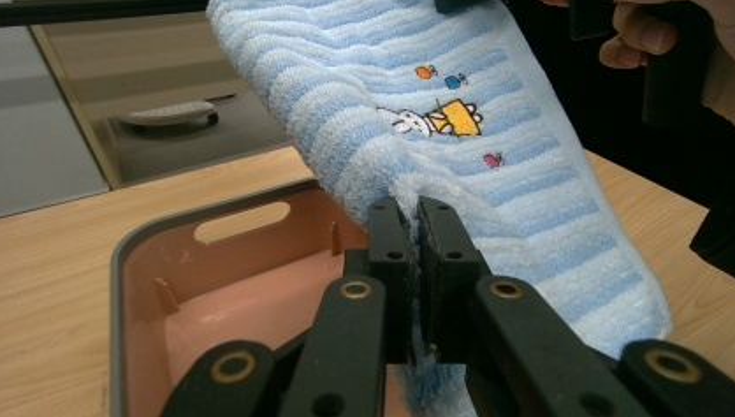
Camera distance of the point at [134, 30] in mm? Answer: 1151 millimetres
How far off is the point at [224, 74] from whoever took this picture in mm? Answer: 1361 millimetres
Work out how far the point at [435, 189] is from the camera's viewpoint. Report lengths in mm. Answer: 133 millimetres
Estimate how far the point at [354, 324] lies from the point at [201, 115] in the physical scene. Report lengths in mm. Answer: 1982 millimetres
Is it the case that the point at [354, 324] lies farther from the camera than the point at [58, 292]? Answer: nope
